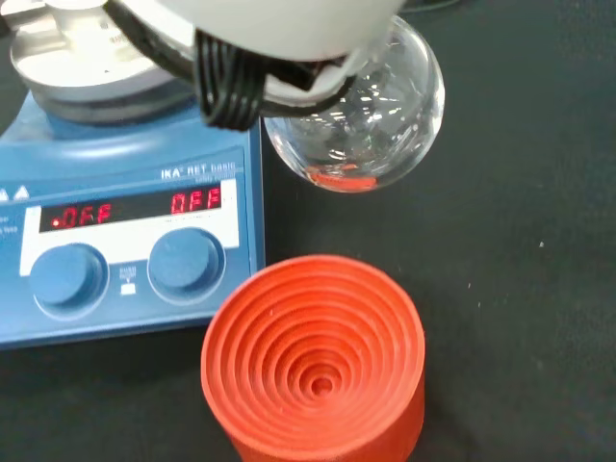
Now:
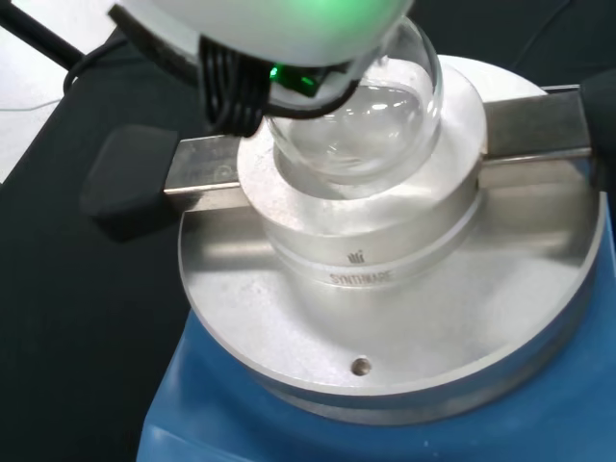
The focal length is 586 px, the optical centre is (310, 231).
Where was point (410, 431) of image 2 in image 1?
[145, 124]
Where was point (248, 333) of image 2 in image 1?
[51, 74]
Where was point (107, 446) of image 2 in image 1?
out of view
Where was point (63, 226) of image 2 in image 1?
out of view
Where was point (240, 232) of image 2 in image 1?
[46, 40]
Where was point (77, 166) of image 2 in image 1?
out of view
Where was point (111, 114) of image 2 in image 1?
out of view
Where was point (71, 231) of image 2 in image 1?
out of view
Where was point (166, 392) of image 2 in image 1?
[6, 135]
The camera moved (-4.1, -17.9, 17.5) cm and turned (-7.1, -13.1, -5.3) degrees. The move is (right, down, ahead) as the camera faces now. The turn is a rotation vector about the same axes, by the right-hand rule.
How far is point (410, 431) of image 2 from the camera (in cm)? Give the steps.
In image 1: (145, 124)
Lens distortion: small
Corrected for the turn = (145, 124) rotated by (7.1, 13.1, 5.3) degrees = (294, 43)
Parallax in y = 43 - 431 = -388 px
Pixels from centre = 43 - 231 = -188 px
Depth = (focal length × move down - pixels from centre × move ahead) / parallax = (586 × (-17.9) - (-188) × 17.5) / (-388) = (-10489.4 - (-3290)) / (-388) = -7199.4 / (-388) = 18.6 cm
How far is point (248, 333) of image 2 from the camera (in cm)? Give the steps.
In image 1: (51, 74)
Lens distortion: small
Corrected for the turn = (51, 74) rotated by (7.1, 13.1, 5.3) degrees = (209, -10)
Parallax in y = -10 - 333 = -343 px
Pixels from centre = -10 - 231 = -241 px
Depth = (focal length × move down - pixels from centre × move ahead) / parallax = (586 × (-17.9) - (-241) × 17.5) / (-343) = (-10489.4 - (-4217.5)) / (-343) = -6271.9 / (-343) = 18.3 cm
